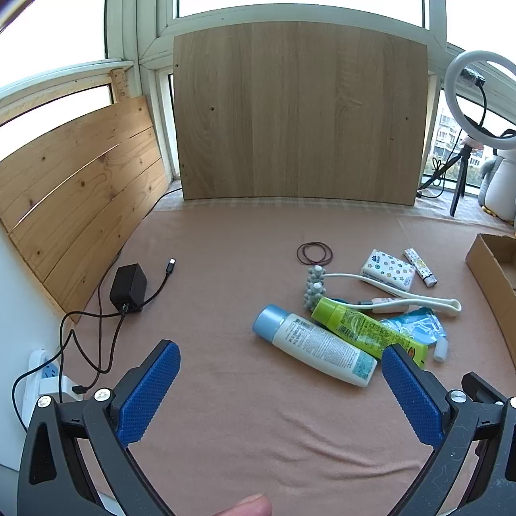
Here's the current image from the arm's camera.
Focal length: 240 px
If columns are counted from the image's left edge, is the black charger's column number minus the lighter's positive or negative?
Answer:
Negative
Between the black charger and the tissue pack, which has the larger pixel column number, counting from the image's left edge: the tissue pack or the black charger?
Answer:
The tissue pack
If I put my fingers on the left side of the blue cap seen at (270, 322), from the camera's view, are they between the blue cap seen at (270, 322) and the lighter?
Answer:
No
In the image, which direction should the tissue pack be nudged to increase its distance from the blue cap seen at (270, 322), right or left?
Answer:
Right
